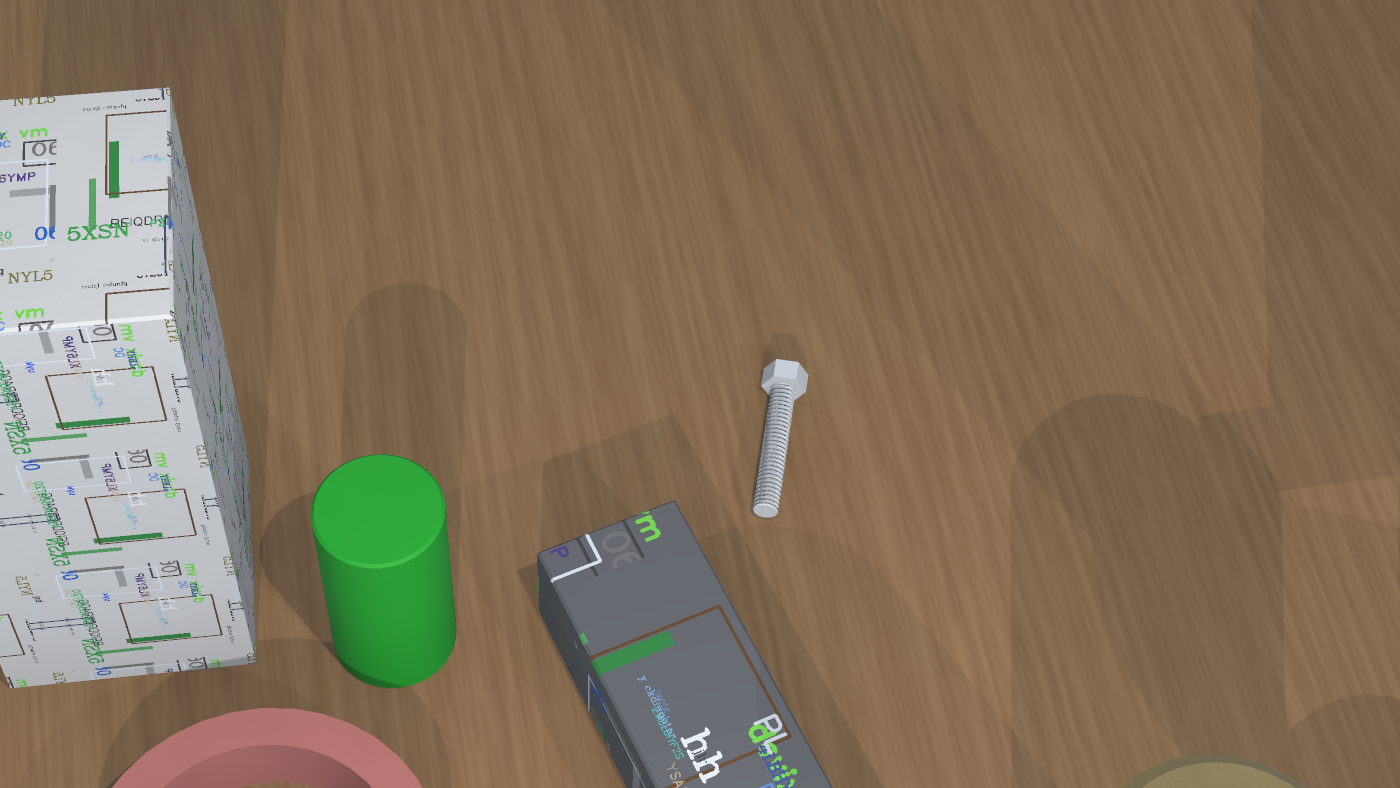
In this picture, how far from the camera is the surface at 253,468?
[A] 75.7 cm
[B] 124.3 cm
[A]

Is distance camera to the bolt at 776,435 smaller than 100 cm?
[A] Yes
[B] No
[A]

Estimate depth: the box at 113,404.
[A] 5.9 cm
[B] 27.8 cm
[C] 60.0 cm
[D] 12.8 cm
[C]

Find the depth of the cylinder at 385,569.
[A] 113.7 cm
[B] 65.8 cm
[B]

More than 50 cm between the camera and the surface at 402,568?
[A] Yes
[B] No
[A]

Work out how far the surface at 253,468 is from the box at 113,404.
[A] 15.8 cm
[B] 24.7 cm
[A]

